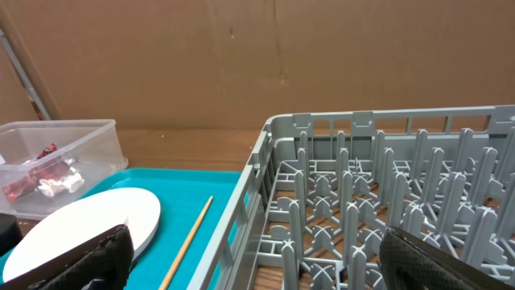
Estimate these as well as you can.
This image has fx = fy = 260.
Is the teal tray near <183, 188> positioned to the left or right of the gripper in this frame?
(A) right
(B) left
B
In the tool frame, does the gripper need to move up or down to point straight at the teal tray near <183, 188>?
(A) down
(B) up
A
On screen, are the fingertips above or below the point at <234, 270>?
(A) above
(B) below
A
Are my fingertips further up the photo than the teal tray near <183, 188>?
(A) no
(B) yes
A
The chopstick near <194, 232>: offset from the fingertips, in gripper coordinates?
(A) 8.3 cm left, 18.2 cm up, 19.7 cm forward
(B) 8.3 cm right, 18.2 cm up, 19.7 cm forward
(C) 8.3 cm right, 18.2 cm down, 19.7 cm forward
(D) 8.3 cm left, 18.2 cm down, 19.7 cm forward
D
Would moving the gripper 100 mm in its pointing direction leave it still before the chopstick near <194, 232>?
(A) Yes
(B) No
A
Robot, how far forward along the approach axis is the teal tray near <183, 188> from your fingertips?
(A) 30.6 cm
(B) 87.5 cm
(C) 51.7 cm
A
